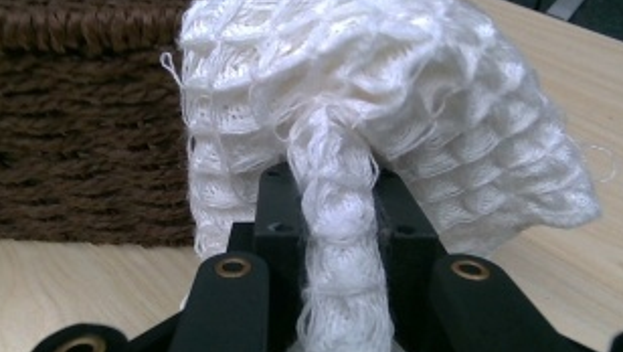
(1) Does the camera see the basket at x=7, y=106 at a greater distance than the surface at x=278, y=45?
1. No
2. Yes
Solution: 2
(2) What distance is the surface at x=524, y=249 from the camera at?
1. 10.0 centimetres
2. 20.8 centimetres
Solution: 2
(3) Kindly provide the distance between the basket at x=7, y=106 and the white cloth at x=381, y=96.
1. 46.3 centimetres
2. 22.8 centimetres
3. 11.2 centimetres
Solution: 3
